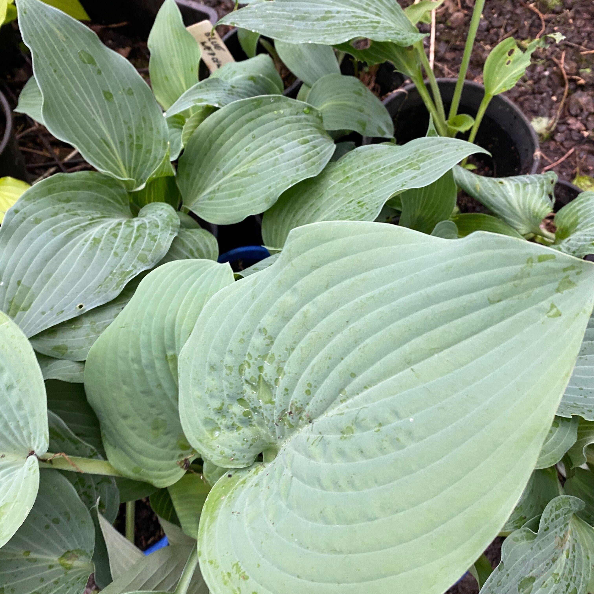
The green stem seen at (78, 464) is how far from the camera?
A. 56cm
B. 34cm
C. 156cm
D. 93cm

B

What's the 3D distance the black plastic pot seen at (491, 130) to the dried twig seen at (565, 91)?
A. 10cm
B. 21cm
C. 14cm
D. 31cm

C

Is the camera closer to the large hosta leaf seen at (149, 370) than to the black plastic pot seen at (491, 130)?
A. No
B. Yes

B

Is the dried twig seen at (565, 91) nearer to the camera than the surface at (308, 419), or the other way round?
A. the surface at (308, 419)
B. the dried twig seen at (565, 91)

A

What's the depth to the surface at (273, 134)?
A. 44cm
B. 21cm

A

In this picture, how far from the camera is the surface at (255, 432)?
A. 30cm
B. 63cm
C. 14cm
D. 7cm

A

I'm wondering how far the large hosta leaf seen at (149, 370) is from the green stem seen at (78, 464).
A. 4cm
B. 7cm

B

I'd like the distance from the camera to the surface at (330, 19).
A. 92cm
B. 192cm
C. 44cm

C

